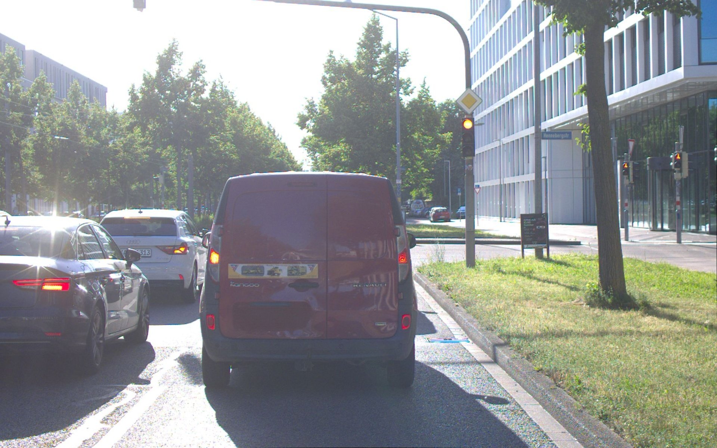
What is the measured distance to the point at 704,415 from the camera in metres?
8.39

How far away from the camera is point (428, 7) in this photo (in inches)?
1052

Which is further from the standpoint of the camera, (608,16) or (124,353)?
(608,16)

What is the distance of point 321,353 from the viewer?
388 inches

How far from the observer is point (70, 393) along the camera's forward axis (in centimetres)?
1041

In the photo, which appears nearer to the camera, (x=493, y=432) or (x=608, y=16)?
(x=493, y=432)

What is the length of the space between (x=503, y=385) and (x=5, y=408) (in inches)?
163

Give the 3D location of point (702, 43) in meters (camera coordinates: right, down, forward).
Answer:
(14.17, -7.14, 52.30)

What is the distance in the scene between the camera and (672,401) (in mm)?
9015

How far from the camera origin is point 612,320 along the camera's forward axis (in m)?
15.2

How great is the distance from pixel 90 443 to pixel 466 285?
13.7 m

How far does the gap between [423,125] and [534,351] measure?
193ft

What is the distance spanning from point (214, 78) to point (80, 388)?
205 feet

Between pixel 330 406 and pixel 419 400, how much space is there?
30.1 inches

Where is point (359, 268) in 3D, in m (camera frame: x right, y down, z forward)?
(0.03, 0.38, 9.96)

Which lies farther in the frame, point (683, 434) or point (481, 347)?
point (481, 347)

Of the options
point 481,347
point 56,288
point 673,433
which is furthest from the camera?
point 481,347

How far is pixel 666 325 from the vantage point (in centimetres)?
1473

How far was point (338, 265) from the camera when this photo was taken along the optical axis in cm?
996

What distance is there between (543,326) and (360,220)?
4.88 meters

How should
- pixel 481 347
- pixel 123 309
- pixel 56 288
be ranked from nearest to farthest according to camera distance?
1. pixel 56 288
2. pixel 123 309
3. pixel 481 347

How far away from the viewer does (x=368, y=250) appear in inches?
393

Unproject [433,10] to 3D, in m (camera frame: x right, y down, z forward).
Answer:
(1.62, -4.33, 26.73)
